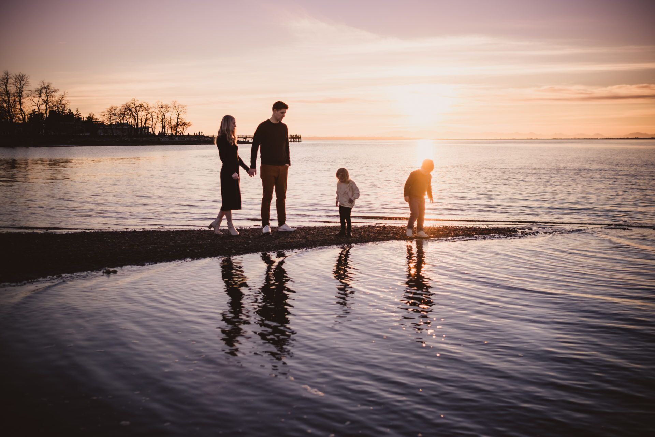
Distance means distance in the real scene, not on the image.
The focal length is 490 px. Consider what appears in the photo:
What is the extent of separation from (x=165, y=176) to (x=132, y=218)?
2433 cm

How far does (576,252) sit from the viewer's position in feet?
37.8

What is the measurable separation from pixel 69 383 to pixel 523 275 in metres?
7.51

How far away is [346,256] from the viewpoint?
10.6 m

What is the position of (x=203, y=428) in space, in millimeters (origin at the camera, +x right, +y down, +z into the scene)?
(-939, 1592, 3707)

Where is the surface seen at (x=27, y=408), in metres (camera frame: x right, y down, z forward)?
(-2.41, 1.53, 3.94)

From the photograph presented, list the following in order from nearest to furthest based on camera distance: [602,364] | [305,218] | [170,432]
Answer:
[170,432] → [602,364] → [305,218]

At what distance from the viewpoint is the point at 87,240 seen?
11.3 meters

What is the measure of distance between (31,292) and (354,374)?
5.39 meters

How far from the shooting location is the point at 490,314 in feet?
21.6

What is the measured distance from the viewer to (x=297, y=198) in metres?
26.8

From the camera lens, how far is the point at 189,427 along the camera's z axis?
146 inches

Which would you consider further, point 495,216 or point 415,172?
point 495,216

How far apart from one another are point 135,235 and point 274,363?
8716 millimetres

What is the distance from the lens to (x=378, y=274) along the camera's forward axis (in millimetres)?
8867

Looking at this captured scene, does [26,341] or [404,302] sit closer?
[26,341]

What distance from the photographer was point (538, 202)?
25.0 metres

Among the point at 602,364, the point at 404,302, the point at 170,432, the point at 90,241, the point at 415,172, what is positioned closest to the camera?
the point at 170,432

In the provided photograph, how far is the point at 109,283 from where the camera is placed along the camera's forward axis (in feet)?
26.2

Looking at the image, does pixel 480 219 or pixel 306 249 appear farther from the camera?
pixel 480 219

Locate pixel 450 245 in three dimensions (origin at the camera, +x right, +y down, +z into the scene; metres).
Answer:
(3.05, 0.67, 12.11)

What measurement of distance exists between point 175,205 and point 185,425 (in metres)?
19.4

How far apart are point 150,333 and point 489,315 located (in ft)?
14.2
